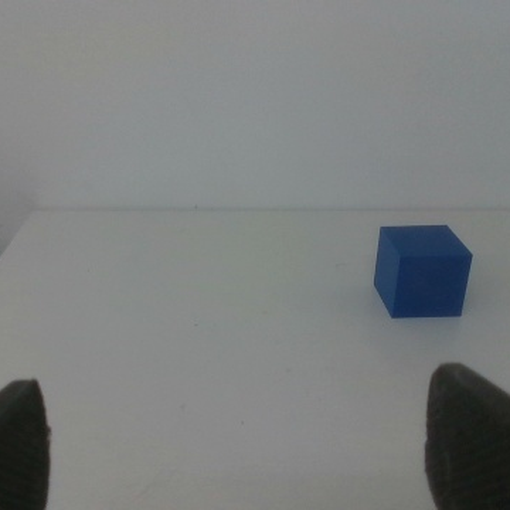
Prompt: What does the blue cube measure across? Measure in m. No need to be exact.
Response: 0.07

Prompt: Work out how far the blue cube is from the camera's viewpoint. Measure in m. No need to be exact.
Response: 0.44

